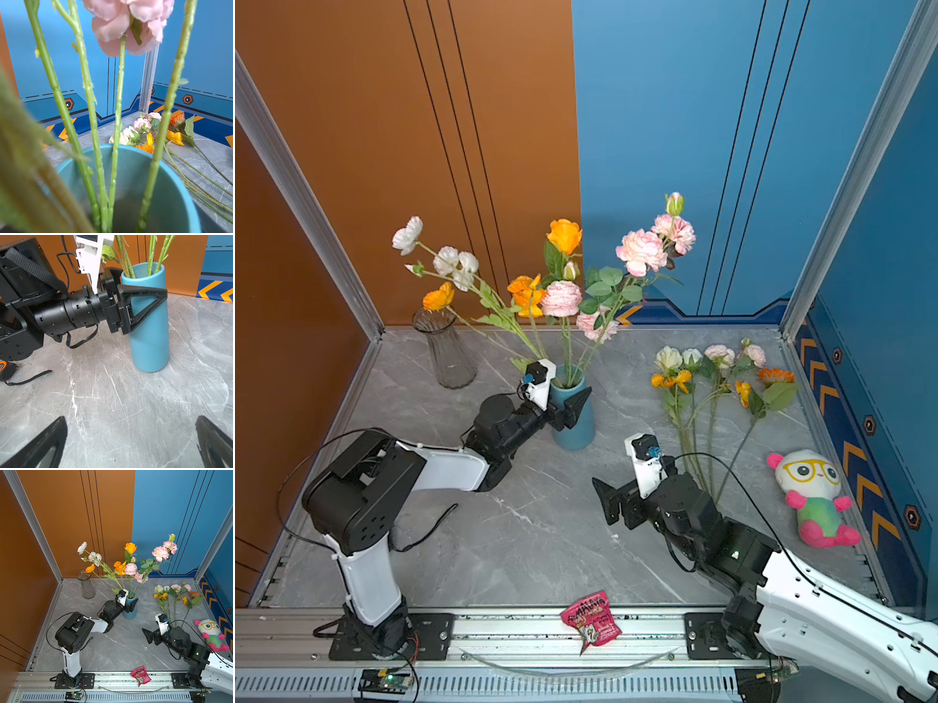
### Along the gripper's forward direction, how far do the fingertips have left to the blue vase near (151, 348)?
18.6 centimetres

### Give the lateral move that would center the gripper on the blue vase near (151, 348).
right: 4.5 centimetres

